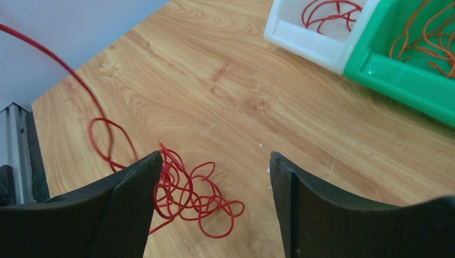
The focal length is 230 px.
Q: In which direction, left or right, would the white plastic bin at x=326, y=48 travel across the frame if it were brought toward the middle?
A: left
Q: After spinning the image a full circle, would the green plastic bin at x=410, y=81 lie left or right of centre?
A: right
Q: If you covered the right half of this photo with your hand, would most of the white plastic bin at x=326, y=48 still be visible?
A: no
